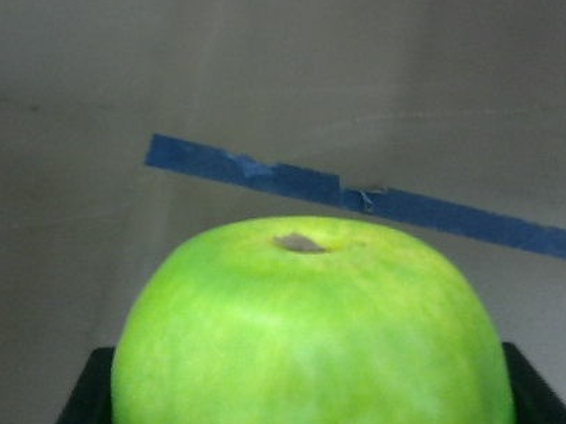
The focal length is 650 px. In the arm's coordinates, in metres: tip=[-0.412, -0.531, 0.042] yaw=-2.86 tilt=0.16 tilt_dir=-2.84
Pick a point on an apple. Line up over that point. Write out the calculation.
Apple: pixel (287, 340)
Spot straight below the gripper: (299, 365)
Gap right in the picture ≈ -0.009 m
Gap up in the picture ≈ 0.020 m
Picture right, in the arm's axes = (cos(yaw), sin(yaw)) = (cos(-2.86), sin(-2.86)) = (-0.961, -0.278)
Picture up, in the arm's axes = (-sin(yaw), cos(yaw)) = (0.278, -0.961)
Move = gap right · picture right + gap up · picture up = -0.009 · (-0.961, -0.278) + 0.020 · (0.278, -0.961) = (0.014, -0.017) m
New position = tip + move = (-0.412, -0.531) + (0.014, -0.017) = (-0.398, -0.548) m
Distance to move = √(0.014² + (-0.017)²) = 0.022 m
Lined up before moving (within 0.02 m)? 0.022 ≥ 0.02, so no
